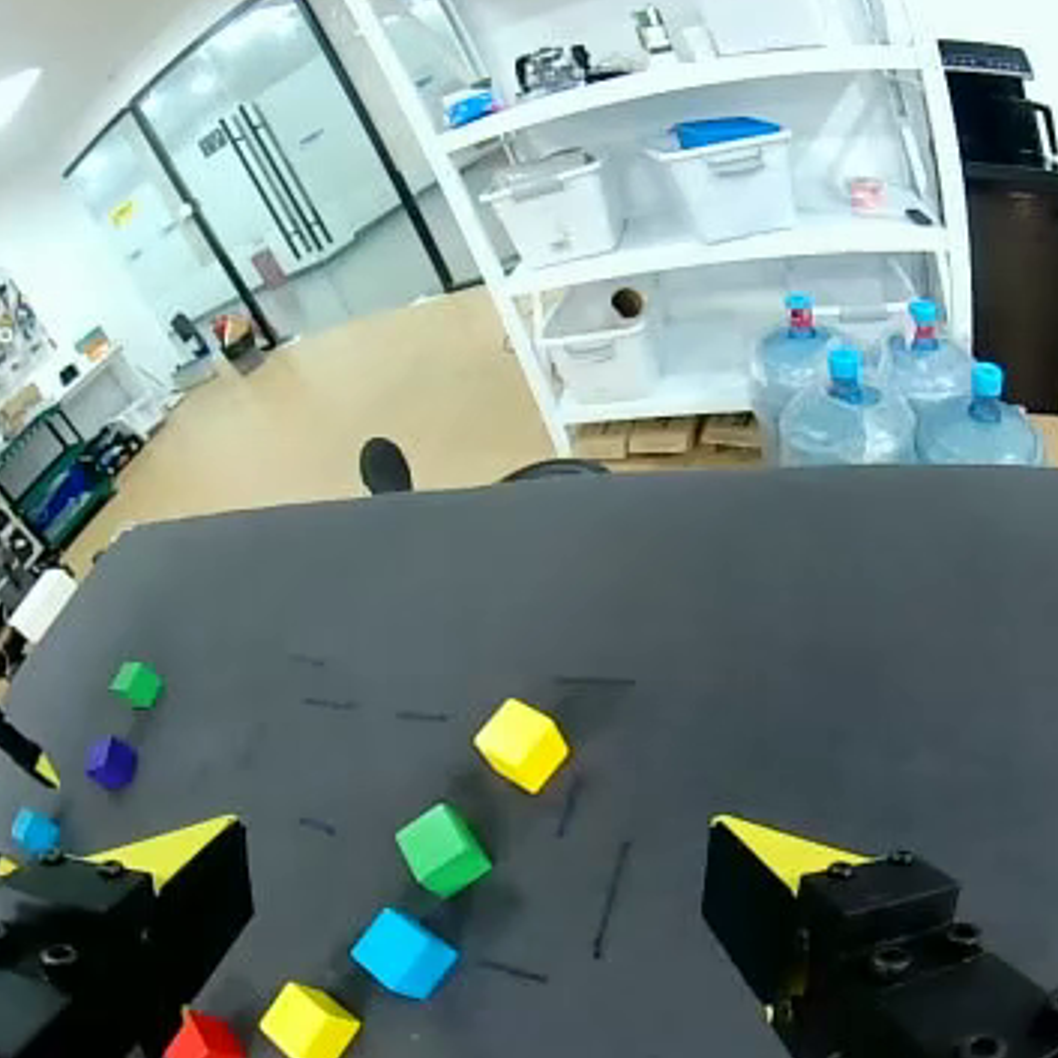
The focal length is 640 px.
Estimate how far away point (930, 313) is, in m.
0.89
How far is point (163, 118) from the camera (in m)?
2.68
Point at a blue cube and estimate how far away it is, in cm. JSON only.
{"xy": [403, 954], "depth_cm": 24.4}
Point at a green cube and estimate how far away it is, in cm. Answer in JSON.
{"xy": [442, 852], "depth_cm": 27.4}
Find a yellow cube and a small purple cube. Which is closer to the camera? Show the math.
Yellow cube: pixel (523, 744), depth ≈ 29.7 cm
Small purple cube: pixel (109, 762), depth ≈ 42.0 cm
Comparison: 29.7 < 42.0
Closer: yellow cube
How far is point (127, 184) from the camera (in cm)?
312.7
